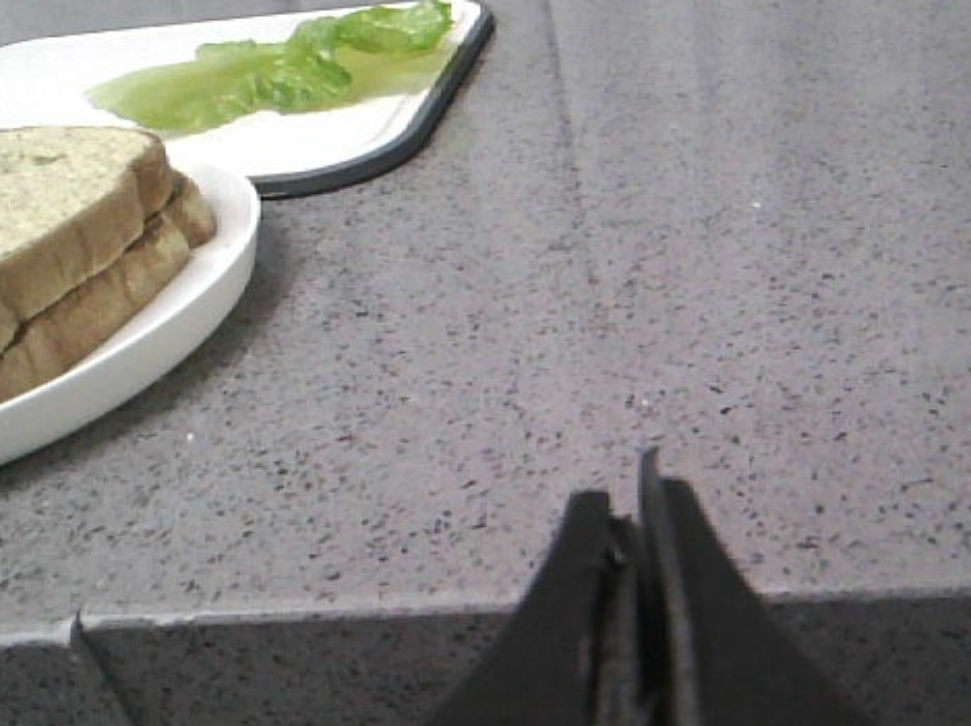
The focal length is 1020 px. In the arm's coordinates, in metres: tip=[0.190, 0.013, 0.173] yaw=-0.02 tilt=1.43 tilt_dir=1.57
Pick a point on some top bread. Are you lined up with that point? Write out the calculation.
Top bread: at (56, 201)
Where the gripper would land if lowered vertically: below the picture
Offset right in the picture: about -0.170 m
Offset up in the picture: about 0.188 m
Picture right, in the arm's axes = (cos(yaw), sin(yaw)) = (cos(-0.02), sin(-0.02)) = (1.000, -0.020)
Picture up, in the arm's axes = (-sin(yaw), cos(yaw)) = (0.020, 1.000)
Move = offset right * picture right + offset up * picture up = -0.170 * (1.000, -0.020) + 0.188 * (0.020, 1.000) = (-0.166, 0.191) m
Target = tip + move = (0.190, 0.013) + (-0.166, 0.191) = (0.024, 0.204) m
Length of the move = sqrt((-0.166)^2 + 0.191^2) = 0.253 m
Lined up (within 0.02 m)? 0.253 >= 0.02, so no
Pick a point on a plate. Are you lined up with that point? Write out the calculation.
Plate: at (187, 311)
Where the gripper would land if lowered vertically: below the picture
Offset right in the picture: about -0.125 m
Offset up in the picture: about 0.152 m
Picture right, in the arm's axes = (cos(yaw), sin(yaw)) = (cos(-0.02), sin(-0.02)) = (1.000, -0.020)
Picture up, in the arm's axes = (-sin(yaw), cos(yaw)) = (0.020, 1.000)
Move = offset right * picture right + offset up * picture up = -0.125 * (1.000, -0.020) + 0.152 * (0.020, 1.000) = (-0.122, 0.154) m
Target = tip + move = (0.190, 0.013) + (-0.122, 0.154) = (0.068, 0.167) m
Length of the move = sqrt((-0.122)^2 + 0.154^2) = 0.196 m
Lined up (within 0.02 m)? 0.196 >= 0.02, so no
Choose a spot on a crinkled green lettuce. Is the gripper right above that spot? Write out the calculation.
Crinkled green lettuce: at (338, 61)
Where the gripper would land if lowered vertically: below the picture
Offset right in the picture: about -0.137 m
Offset up in the picture: about 0.374 m
Picture right, in the arm's axes = (cos(yaw), sin(yaw)) = (cos(-0.02), sin(-0.02)) = (1.000, -0.020)
Picture up, in the arm's axes = (-sin(yaw), cos(yaw)) = (0.020, 1.000)
Move = offset right * picture right + offset up * picture up = -0.137 * (1.000, -0.020) + 0.374 * (0.020, 1.000) = (-0.130, 0.377) m
Target = tip + move = (0.190, 0.013) + (-0.130, 0.377) = (0.060, 0.390) m
Length of the move = sqrt((-0.130)^2 + 0.377^2) = 0.399 m
Lined up (within 0.02 m)? 0.399 >= 0.02, so no
